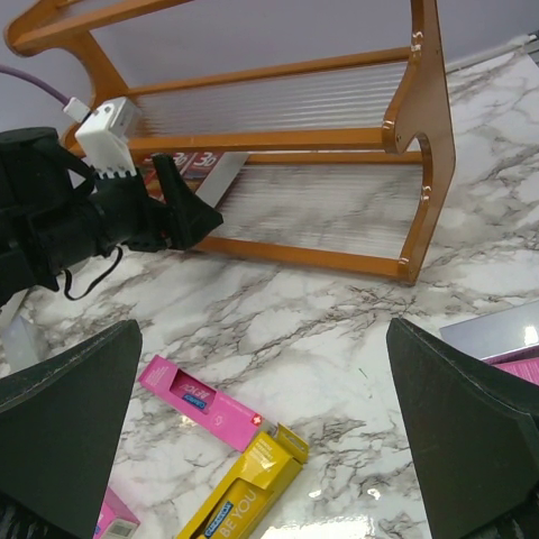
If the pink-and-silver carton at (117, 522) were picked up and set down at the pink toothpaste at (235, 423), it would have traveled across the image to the right.
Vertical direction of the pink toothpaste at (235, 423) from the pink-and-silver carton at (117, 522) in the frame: up
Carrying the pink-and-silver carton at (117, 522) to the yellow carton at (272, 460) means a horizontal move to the right in the frame.
